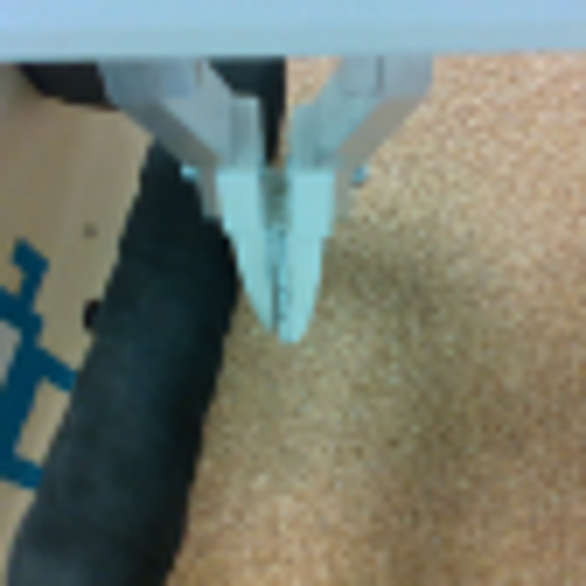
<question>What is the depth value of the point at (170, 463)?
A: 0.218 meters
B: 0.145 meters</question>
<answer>B</answer>
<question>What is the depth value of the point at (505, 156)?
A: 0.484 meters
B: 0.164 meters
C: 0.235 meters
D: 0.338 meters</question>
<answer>D</answer>
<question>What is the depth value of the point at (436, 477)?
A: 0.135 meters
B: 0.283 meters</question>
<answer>B</answer>
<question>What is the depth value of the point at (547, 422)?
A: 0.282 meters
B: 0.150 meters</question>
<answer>A</answer>
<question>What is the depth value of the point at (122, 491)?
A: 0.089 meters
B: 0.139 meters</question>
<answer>B</answer>
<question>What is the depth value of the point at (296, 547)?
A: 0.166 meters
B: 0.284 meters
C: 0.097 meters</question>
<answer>B</answer>
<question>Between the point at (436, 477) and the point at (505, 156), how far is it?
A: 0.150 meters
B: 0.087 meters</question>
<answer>A</answer>
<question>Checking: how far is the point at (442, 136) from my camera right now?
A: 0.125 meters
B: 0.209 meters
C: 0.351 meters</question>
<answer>C</answer>
